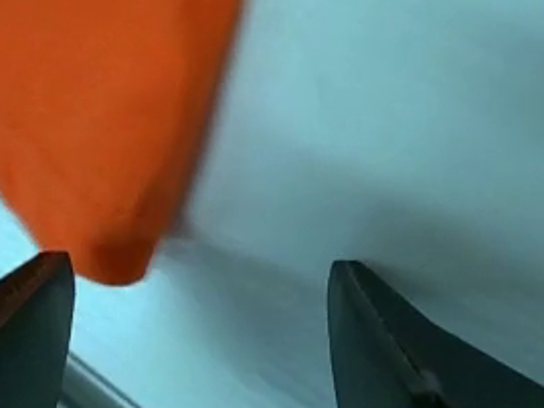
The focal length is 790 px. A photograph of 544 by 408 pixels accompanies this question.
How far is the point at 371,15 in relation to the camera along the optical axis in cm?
12.7

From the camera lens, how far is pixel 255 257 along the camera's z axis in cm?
16.6

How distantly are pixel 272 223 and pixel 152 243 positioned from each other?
2.9cm

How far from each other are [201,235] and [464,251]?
60 millimetres

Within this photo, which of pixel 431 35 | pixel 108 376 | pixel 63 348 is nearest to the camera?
pixel 431 35

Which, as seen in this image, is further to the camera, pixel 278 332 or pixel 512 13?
pixel 278 332

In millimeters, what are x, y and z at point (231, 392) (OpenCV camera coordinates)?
(-10, 45, 191)

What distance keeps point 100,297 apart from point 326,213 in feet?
0.270

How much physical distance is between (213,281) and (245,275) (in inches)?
0.42

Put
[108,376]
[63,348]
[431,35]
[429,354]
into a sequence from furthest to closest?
[108,376]
[63,348]
[431,35]
[429,354]

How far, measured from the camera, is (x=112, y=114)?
6.23 inches

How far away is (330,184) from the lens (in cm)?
14.6

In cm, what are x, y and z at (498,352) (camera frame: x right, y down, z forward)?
(4.0, 2.6, 14.1)

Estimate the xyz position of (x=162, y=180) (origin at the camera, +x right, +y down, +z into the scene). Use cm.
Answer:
(-2.2, -0.5, 16.1)

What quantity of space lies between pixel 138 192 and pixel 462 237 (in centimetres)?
6.6

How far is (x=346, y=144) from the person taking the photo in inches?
5.52

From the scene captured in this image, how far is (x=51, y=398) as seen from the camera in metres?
0.138

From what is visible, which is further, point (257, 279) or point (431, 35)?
point (257, 279)

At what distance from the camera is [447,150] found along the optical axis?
0.130m

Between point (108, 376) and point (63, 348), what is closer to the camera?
point (63, 348)

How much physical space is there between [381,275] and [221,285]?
43 mm

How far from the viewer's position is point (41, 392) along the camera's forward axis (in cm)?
12.9

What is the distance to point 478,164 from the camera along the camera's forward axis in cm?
12.8
